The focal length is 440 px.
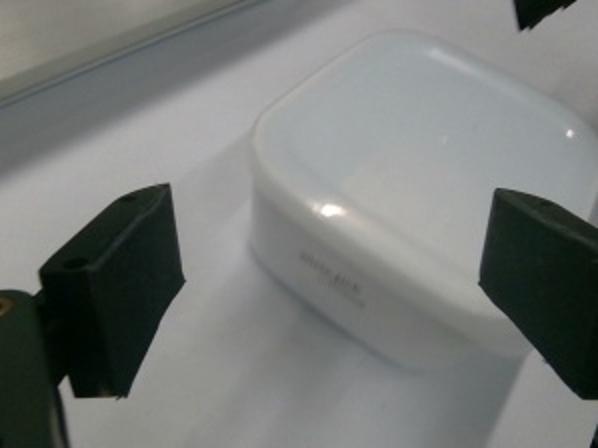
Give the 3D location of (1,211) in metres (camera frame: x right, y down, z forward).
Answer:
(-0.129, -0.006, 0.187)

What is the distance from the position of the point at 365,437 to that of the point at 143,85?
21.3cm

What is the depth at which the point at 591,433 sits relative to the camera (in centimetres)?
16.9

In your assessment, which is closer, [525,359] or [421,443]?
[421,443]

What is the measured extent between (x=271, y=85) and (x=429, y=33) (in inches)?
5.89

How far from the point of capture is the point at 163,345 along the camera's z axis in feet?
0.539

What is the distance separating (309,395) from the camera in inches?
6.35

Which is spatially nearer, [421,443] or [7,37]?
[421,443]

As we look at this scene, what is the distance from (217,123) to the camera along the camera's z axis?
0.239 m

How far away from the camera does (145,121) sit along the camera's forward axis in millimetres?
232

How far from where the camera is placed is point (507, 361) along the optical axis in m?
0.182

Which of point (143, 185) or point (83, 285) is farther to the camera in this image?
point (143, 185)

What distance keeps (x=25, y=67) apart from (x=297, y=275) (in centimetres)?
17.6

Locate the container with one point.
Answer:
[423, 185]

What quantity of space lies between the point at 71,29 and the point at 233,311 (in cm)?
18.8

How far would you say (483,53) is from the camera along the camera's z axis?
331mm

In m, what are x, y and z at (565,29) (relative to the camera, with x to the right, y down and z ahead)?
(0.236, -0.173, 0.380)

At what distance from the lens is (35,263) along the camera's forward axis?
0.176 m
